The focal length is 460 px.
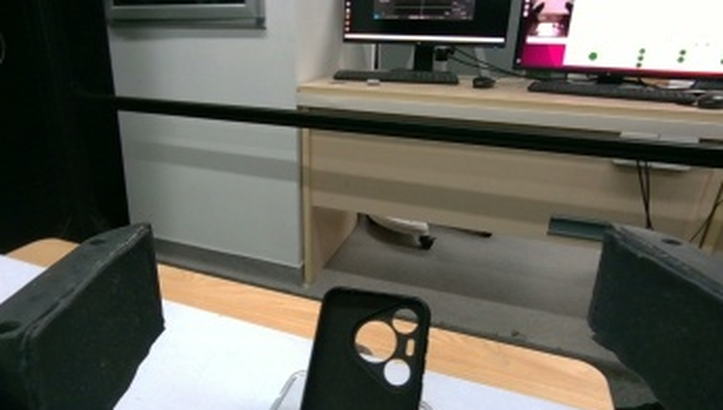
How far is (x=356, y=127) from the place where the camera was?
1139mm

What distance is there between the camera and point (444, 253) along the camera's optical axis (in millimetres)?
2031

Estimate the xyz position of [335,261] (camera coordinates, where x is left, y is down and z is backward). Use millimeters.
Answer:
(113, 240, -1923)

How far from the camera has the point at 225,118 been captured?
1229 millimetres

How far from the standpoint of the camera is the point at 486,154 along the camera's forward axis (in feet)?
4.537

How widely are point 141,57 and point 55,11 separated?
31.1cm

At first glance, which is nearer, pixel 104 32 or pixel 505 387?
pixel 505 387

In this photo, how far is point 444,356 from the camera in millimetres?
479

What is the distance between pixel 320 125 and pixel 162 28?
2.581 ft

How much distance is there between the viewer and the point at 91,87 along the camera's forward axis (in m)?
1.400

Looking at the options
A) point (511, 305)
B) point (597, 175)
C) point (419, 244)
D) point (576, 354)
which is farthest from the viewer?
point (419, 244)

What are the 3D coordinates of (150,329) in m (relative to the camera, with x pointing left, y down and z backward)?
(0.041, 0.024, -0.085)

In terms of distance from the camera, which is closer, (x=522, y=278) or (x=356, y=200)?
(x=356, y=200)

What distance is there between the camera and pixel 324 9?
5.207ft

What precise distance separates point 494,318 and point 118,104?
4.612 ft

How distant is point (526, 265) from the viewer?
195.6 centimetres

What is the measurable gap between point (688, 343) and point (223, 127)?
1651 millimetres

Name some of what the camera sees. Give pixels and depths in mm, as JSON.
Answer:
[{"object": "phone case", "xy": [358, 390], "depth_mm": 306}]
